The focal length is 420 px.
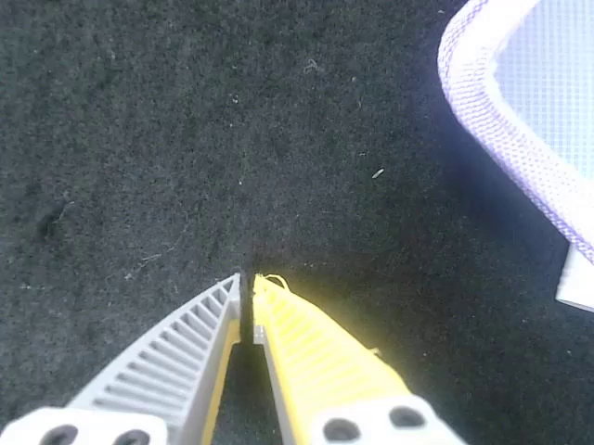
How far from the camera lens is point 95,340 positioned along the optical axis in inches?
5.46

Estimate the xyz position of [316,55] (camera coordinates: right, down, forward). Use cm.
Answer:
(1.0, -5.5, 14.4)

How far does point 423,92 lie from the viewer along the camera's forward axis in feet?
0.46

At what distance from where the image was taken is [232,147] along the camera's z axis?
0.14m

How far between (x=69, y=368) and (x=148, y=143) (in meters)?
0.08

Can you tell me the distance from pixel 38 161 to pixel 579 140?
18.0cm

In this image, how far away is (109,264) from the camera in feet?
0.46

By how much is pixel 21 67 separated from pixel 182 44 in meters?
0.05

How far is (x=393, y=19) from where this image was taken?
14.1 cm

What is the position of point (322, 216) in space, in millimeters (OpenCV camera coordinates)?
(12, 0, 141)

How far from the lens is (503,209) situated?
140 mm

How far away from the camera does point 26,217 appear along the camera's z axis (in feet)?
0.46

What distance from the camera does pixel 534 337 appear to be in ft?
0.45

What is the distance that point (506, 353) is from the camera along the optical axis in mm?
139

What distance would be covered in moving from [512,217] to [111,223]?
0.13m

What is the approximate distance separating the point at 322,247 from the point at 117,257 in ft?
0.22

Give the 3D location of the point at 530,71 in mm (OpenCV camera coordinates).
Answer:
(81, -48, 142)

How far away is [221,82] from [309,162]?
0.04 m
